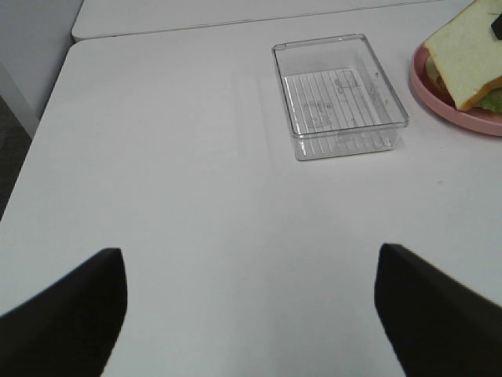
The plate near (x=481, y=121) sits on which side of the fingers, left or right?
right

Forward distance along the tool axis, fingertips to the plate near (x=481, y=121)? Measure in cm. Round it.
35

